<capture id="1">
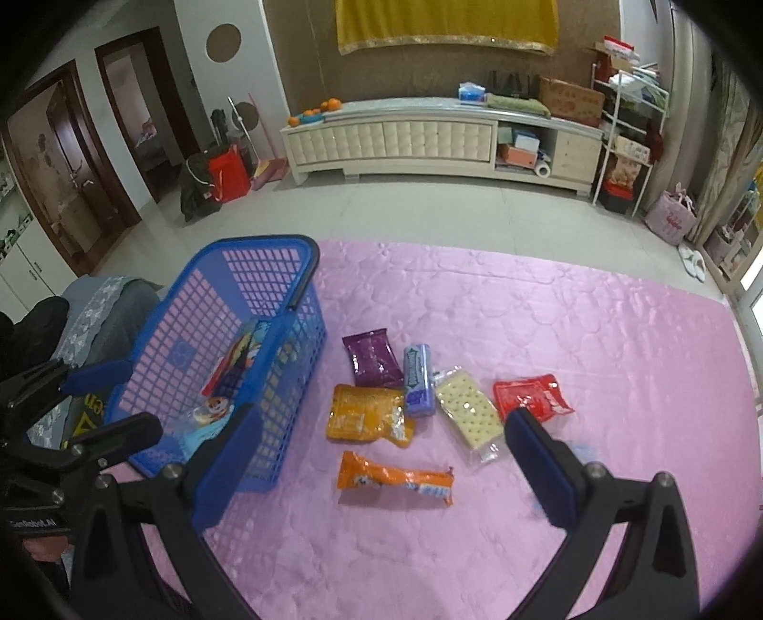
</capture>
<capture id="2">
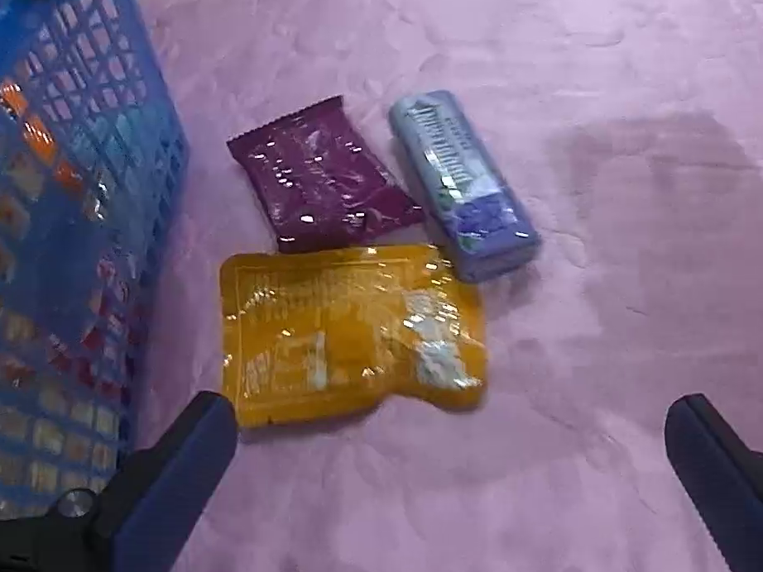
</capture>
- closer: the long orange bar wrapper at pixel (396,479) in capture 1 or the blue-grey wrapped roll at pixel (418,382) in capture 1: The long orange bar wrapper
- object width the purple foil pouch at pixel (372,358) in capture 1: 4.9 cm
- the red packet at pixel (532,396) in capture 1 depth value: 26.7 cm
